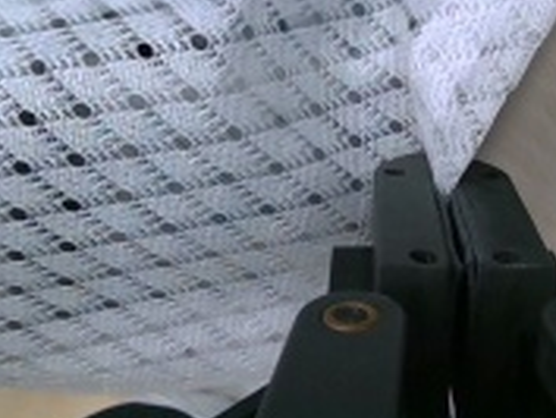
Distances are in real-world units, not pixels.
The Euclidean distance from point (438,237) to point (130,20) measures 0.056 m.
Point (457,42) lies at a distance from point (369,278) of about 0.041 m.
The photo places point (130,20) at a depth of 0.105 m.
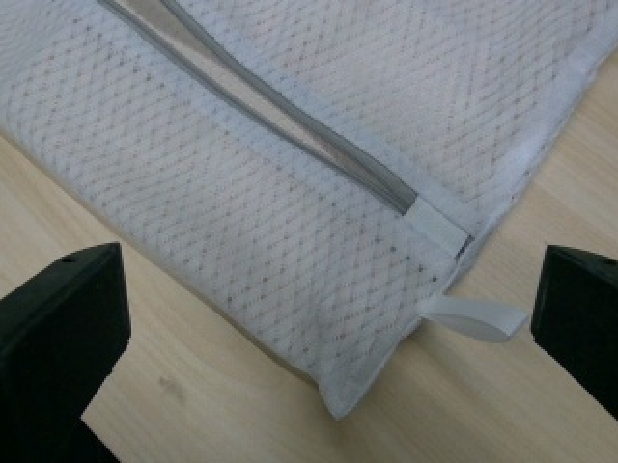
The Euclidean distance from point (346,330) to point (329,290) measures 0.017 m.
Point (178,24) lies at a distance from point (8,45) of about 0.083 m.
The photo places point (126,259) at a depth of 0.171 m.
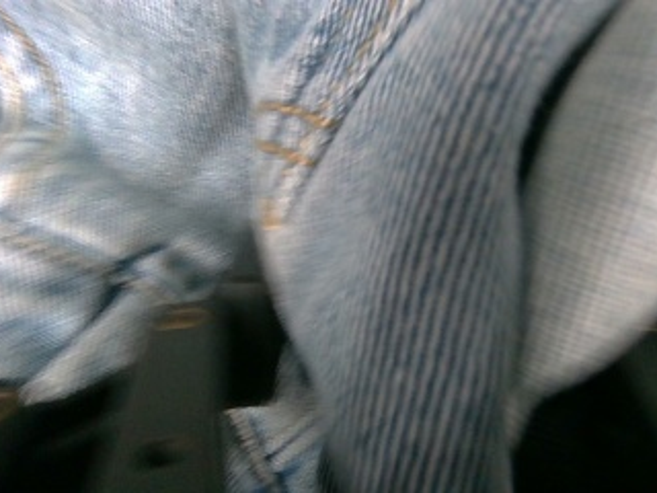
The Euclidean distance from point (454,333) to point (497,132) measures 0.031 m.
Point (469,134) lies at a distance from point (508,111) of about 0.006 m.
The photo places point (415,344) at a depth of 0.069 m.
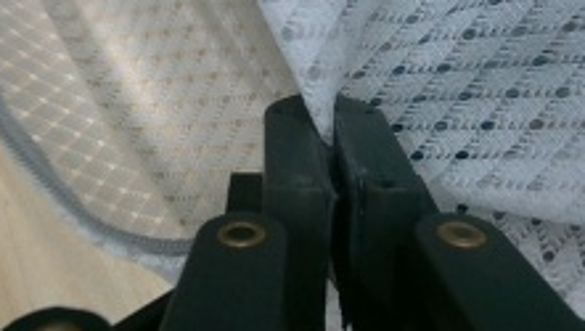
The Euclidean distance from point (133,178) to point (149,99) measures 0.022 m.
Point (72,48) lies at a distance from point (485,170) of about 0.111 m.
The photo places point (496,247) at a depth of 0.070 m.
